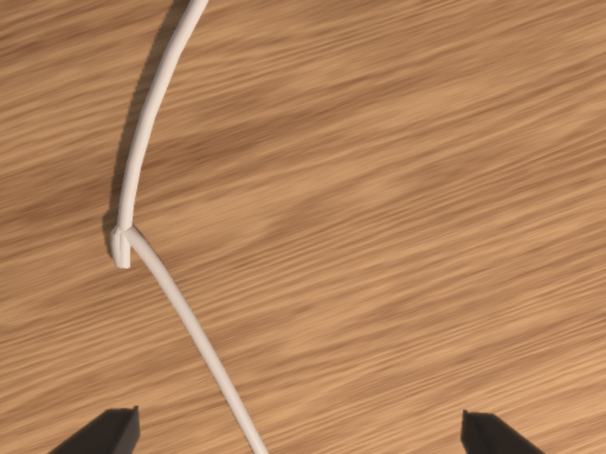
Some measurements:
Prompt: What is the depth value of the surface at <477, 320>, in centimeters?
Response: Approx. 24.8 cm

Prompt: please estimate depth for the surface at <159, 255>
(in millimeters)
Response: Approx. 228 mm

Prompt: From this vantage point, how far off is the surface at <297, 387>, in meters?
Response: Approx. 0.247 m

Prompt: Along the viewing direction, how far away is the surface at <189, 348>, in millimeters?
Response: Approx. 238 mm

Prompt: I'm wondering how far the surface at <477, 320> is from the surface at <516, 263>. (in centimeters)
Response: Approx. 3.1 cm

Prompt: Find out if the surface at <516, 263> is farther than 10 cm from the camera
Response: Yes

